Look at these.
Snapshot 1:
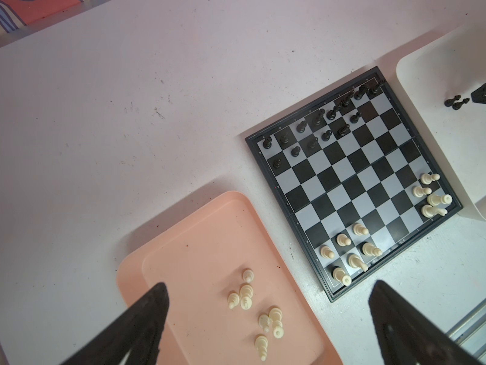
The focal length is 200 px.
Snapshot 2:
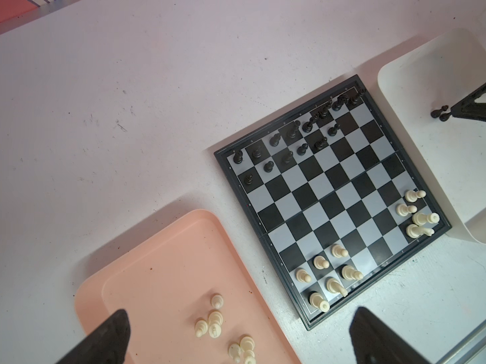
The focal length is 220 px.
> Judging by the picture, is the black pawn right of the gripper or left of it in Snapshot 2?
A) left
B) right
B
